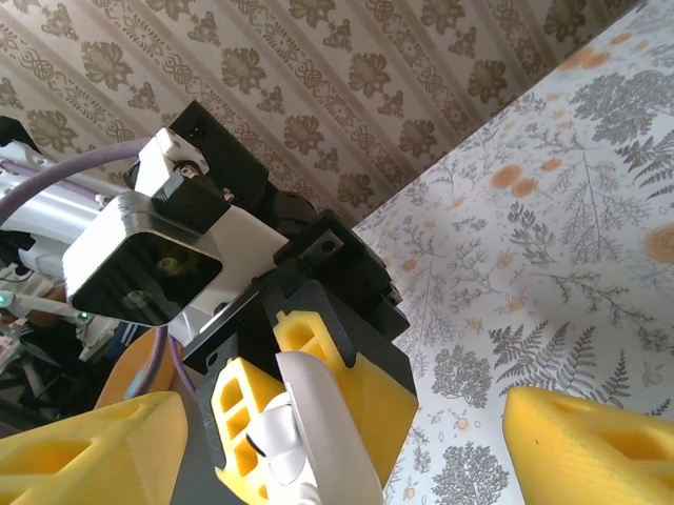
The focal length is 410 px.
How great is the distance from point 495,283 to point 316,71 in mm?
426

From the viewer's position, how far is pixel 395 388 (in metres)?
0.14

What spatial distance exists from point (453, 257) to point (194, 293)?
1.241 feet

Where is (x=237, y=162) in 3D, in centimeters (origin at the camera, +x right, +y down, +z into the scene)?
(-5.8, -5.1, 23.3)

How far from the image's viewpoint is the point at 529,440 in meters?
0.08

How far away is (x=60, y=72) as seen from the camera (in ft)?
1.95

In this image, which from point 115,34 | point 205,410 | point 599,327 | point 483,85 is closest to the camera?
point 205,410

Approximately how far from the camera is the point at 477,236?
0.48m

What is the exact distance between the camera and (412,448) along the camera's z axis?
365 millimetres

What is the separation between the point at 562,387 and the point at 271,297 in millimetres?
261

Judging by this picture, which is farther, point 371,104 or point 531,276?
point 371,104

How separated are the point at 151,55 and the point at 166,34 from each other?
0.04 metres

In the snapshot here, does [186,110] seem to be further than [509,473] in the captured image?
No

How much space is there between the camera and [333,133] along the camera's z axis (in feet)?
2.25

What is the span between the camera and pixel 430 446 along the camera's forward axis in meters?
0.36

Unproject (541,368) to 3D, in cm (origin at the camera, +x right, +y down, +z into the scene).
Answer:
(16.4, 9.5, 33.2)

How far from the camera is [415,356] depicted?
1.415 feet
